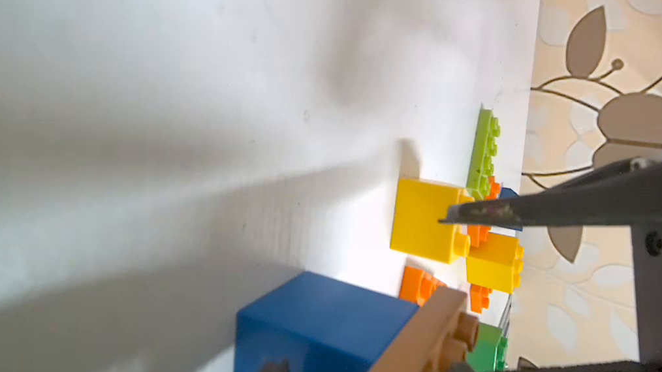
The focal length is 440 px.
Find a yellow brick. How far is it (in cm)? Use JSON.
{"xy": [427, 239], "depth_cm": 19.6}
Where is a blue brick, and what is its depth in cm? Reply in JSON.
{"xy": [322, 323], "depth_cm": 10.9}
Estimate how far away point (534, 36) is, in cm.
63.7
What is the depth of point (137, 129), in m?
0.077
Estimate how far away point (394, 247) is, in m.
0.203
